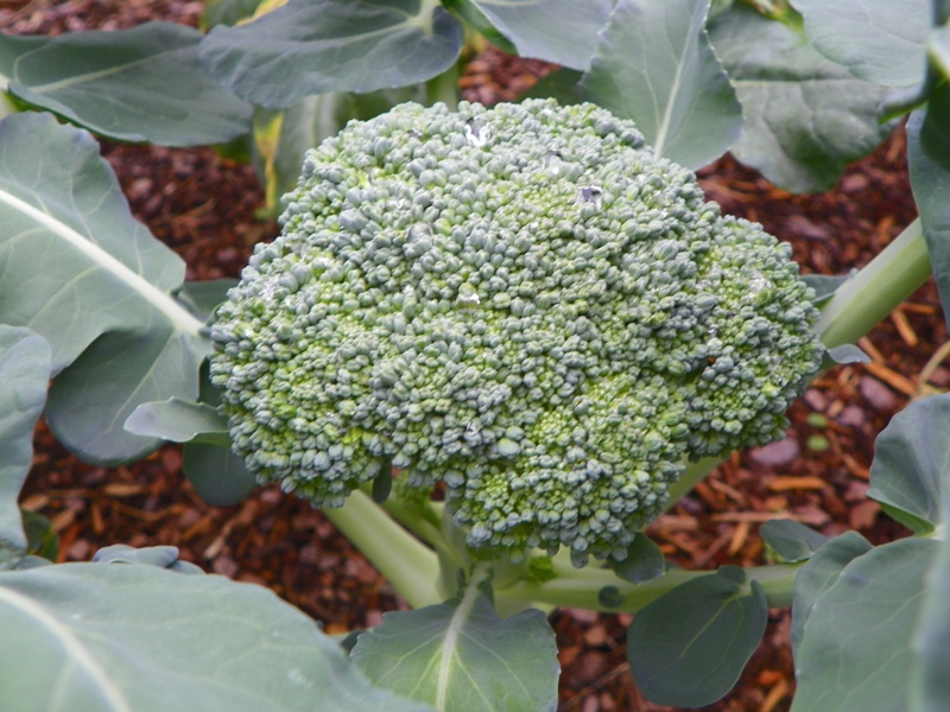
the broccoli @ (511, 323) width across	142 mm
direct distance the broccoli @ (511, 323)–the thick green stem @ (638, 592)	96 mm
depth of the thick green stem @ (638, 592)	355 mm
